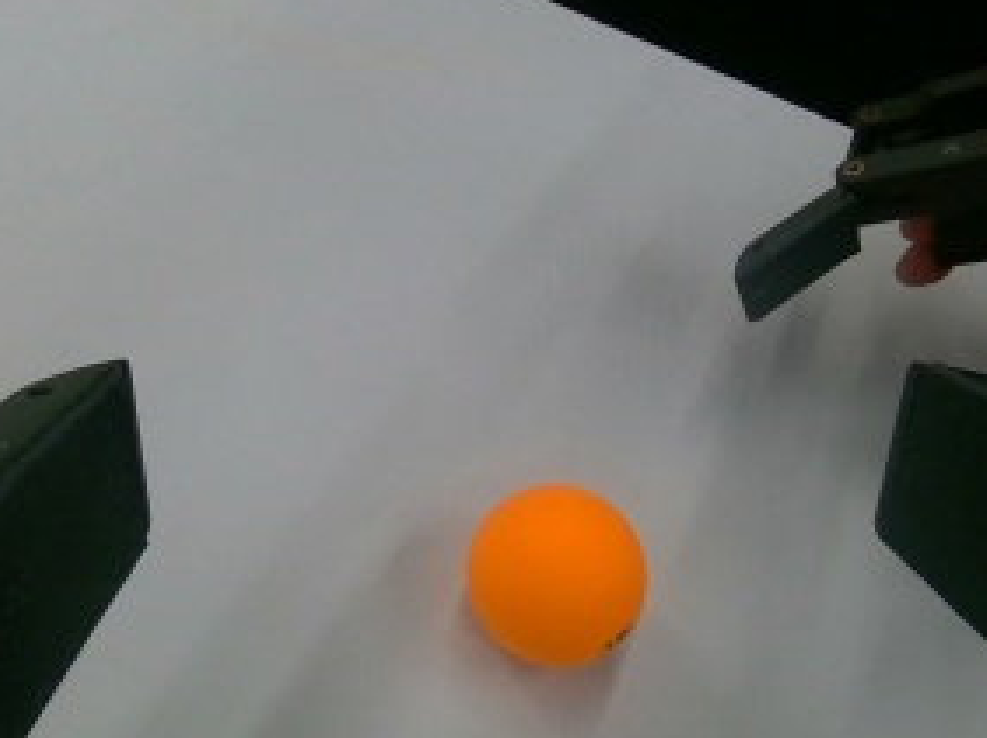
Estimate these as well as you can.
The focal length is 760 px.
- Measure the width of the orange ball seen at [558, 561] from the image.
- approx. 3.7 centimeters
- In this picture, how far from the camera is the orange ball seen at [558, 561]?
- approx. 15.8 centimeters
